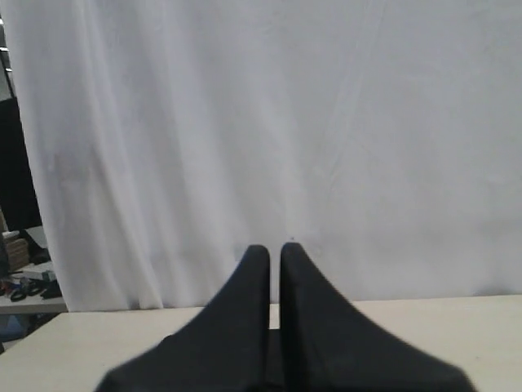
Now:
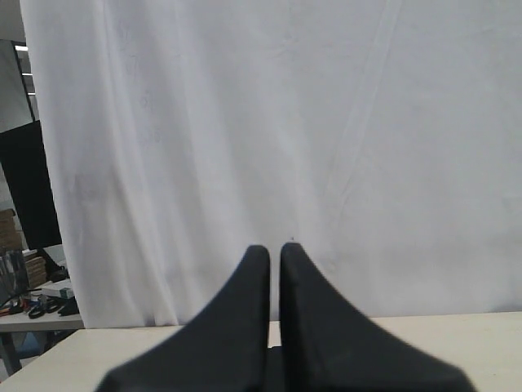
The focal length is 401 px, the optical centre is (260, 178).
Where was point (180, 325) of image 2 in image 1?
[166, 310]
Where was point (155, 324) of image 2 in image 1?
[139, 307]
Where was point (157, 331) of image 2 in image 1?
[142, 314]
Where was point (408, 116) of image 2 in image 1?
[398, 98]
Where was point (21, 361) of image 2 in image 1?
[4, 344]
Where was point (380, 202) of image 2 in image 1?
[368, 186]
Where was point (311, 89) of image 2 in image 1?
[300, 68]
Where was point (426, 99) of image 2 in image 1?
[418, 80]
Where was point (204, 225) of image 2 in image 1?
[189, 208]
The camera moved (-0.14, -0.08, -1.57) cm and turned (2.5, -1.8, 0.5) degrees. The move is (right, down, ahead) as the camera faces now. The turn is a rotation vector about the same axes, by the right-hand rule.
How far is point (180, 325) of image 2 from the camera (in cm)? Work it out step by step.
In image 1: (166, 310)
Lens distortion: small
Without the rotation = (166, 310) rotated by (-2.5, 1.8, -0.5) degrees = (179, 329)
Shift in y = 329 - 325 = 4 px, too small to triangulate
Depth by eye ≈ 83.0 cm
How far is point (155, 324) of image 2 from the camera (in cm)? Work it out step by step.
In image 1: (139, 307)
Lens distortion: small
Without the rotation = (139, 307) rotated by (-2.5, 1.8, -0.5) degrees = (152, 326)
Shift in x = 152 - 155 = -3 px, too small to triangulate
Depth by eye ≈ 84.0 cm
